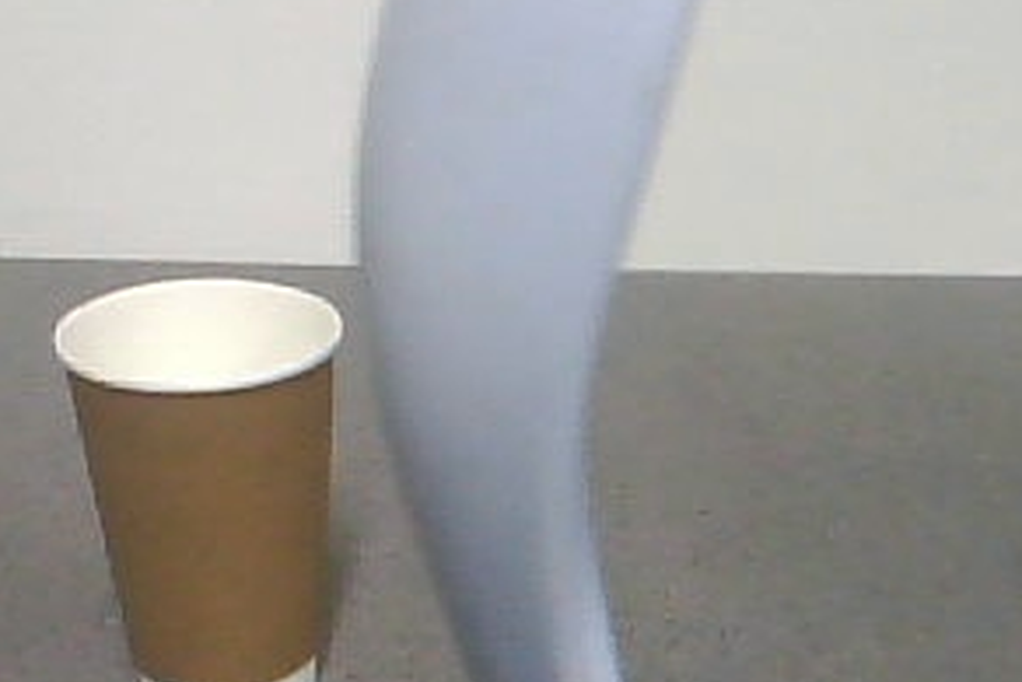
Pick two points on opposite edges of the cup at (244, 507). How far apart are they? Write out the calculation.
True span ≈ 7.0 cm
Endpoints: (96, 507), (327, 507)
Span in the image = 327 − 96 = 231 px
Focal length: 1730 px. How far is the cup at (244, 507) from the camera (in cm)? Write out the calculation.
Distance = focal length × true span ÷ span in the image = 1730 × 7.0 ÷ 231 = 52.4 cm
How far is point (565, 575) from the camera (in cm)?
8.9
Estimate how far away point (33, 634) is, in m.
0.62
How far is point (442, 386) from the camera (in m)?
0.09
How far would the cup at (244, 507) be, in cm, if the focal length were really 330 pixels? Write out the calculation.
Distance = focal length × true span ÷ span in the image = 330 × 7.0 ÷ 231 = 10.0 cm
